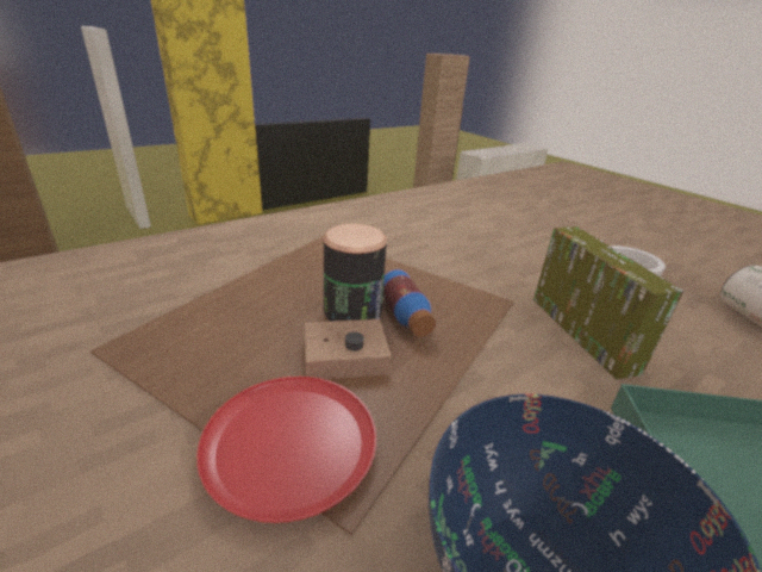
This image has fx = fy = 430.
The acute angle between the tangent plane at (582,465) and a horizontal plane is 61°.
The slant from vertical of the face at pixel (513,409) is 6°.
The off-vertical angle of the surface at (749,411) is 0°.
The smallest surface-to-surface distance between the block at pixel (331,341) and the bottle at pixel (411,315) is 25 millimeters.
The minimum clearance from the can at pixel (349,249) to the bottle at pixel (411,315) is 5 millimeters.
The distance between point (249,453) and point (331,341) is 140 millimeters.
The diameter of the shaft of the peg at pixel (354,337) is 20 millimeters.
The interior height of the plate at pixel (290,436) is 8 millimeters.
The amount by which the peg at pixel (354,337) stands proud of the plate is 10 millimeters.
